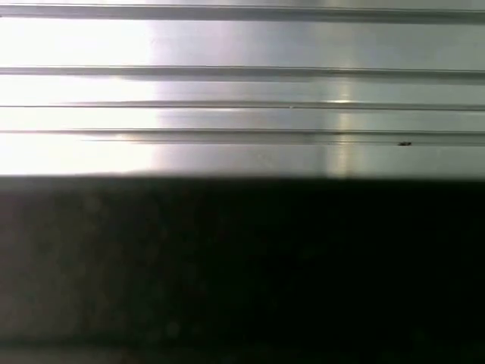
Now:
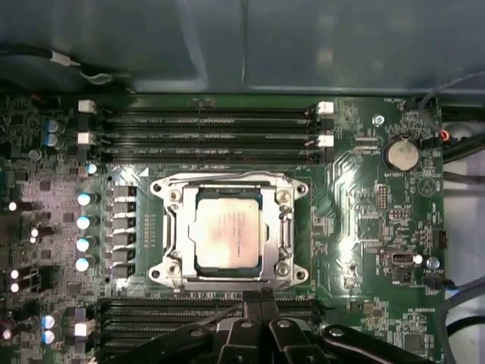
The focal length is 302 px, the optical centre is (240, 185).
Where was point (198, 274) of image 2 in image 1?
out of view
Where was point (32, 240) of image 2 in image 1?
out of view
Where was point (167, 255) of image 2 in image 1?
out of view
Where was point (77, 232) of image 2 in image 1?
out of view
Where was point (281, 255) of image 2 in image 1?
out of view
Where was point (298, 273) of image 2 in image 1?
out of view
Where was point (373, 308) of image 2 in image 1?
out of view
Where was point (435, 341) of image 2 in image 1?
out of view
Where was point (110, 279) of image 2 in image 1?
out of view
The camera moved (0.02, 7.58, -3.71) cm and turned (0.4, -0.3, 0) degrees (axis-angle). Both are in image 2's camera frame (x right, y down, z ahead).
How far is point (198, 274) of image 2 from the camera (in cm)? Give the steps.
Match in image 1: out of view, so can't triangulate
Estimated depth ≈ 19.2 cm
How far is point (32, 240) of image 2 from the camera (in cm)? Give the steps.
Match in image 1: out of view, so can't triangulate
Estimated depth ≈ 19.1 cm
